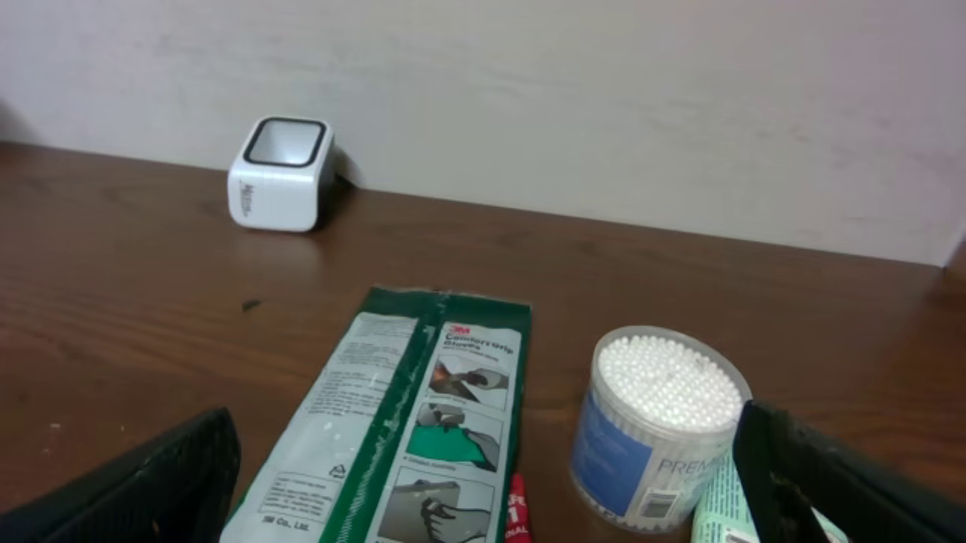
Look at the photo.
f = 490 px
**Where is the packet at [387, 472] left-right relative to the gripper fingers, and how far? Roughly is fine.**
0.05 m to the left

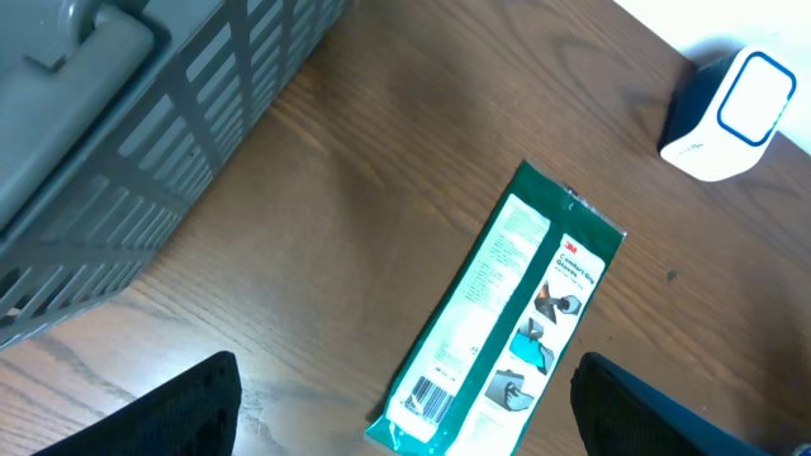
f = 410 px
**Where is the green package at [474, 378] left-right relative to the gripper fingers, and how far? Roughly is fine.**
0.06 m to the right

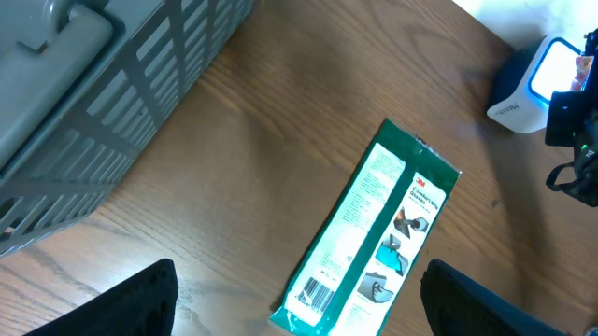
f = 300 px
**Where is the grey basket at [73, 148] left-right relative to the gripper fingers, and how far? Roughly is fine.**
0.11 m to the left

